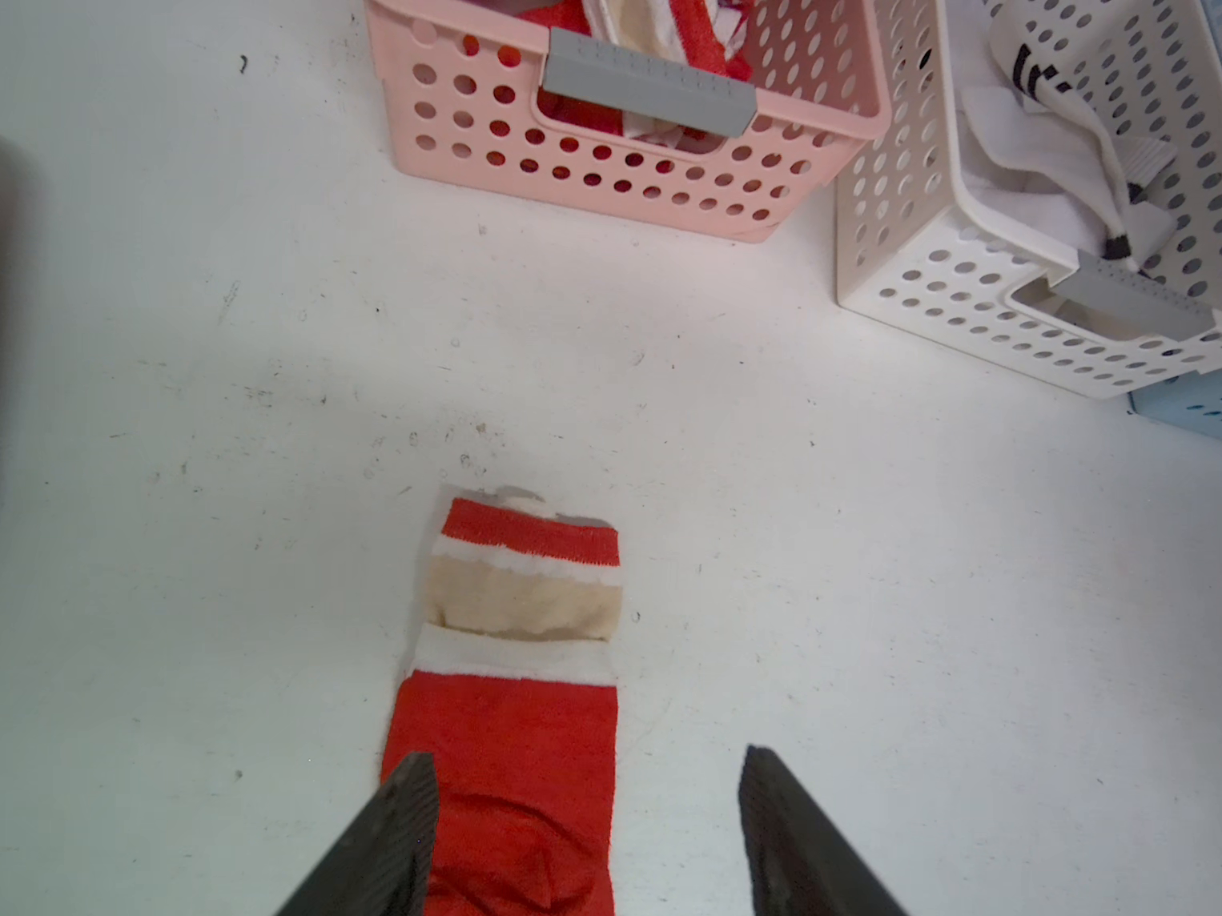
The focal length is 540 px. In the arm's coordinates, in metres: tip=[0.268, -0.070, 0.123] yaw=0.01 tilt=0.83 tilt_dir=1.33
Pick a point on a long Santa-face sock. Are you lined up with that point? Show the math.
Long Santa-face sock: at (508, 695)
Where the gripper would land if lowered vertically: (516, 722)
Offset right in the picture ≈ -0.003 m
Offset up in the picture ≈ 0.009 m
Picture right, in the arm's axes = (cos(yaw), sin(yaw)) = (cos(0.01), sin(0.01)) = (1.000, 0.010)
Picture up, in the arm's axes = (-sin(yaw), cos(yaw)) = (-0.010, 1.000)
Move = offset right × picture right + offset up × picture up = -0.003 × (1.000, 0.010) + 0.009 × (-0.010, 1.000) = (-0.003, 0.009) m
Target = tip + move = (0.268, -0.070) + (-0.003, 0.009) = (0.265, -0.061) m
Length of the move = √((-0.003)² + 0.009²) = 0.009 m
Lined up (within 0.02 m)? 0.009 < 0.02, so yes
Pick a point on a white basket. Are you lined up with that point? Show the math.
White basket: at (935, 262)
Where the gripper would land if lowered vertically: (516, 722)
Offset right in the picture ≈ 0.182 m
Offset up in the picture ≈ 0.184 m
Picture right, in the arm's axes = (cos(yaw), sin(yaw)) = (cos(0.01), sin(0.01)) = (1.000, 0.010)
Picture up, in the arm's axes = (-sin(yaw), cos(yaw)) = (-0.010, 1.000)
Move = offset right × picture right + offset up × picture up = 0.182 × (1.000, 0.010) + 0.184 × (-0.010, 1.000) = (0.180, 0.186) m
Target = tip + move = (0.268, -0.070) + (0.180, 0.186) = (0.448, 0.116) m
Length of the move = √(0.180² + 0.186²) = 0.259 m
Lined up (within 0.02 m)? 0.259 ≥ 0.02, so no
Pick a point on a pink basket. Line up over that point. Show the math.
Pink basket: at (455, 54)
Where the gripper would land if lowered vertically: (516, 722)
Offset right in the picture ≈ -0.038 m
Offset up in the picture ≈ 0.209 m
Picture right, in the arm's axes = (cos(yaw), sin(yaw)) = (cos(0.01), sin(0.01)) = (1.000, 0.010)
Picture up, in the arm's axes = (-sin(yaw), cos(yaw)) = (-0.010, 1.000)
Move = offset right × picture right + offset up × picture up = -0.038 × (1.000, 0.010) + 0.209 × (-0.010, 1.000) = (-0.040, 0.209) m
Target = tip + move = (0.268, -0.070) + (-0.040, 0.209) = (0.228, 0.139) m
Length of the move = √((-0.040)² + 0.209²) = 0.213 m
Lined up to begin with (within 0.02 m)? 0.213 ≥ 0.02, so no
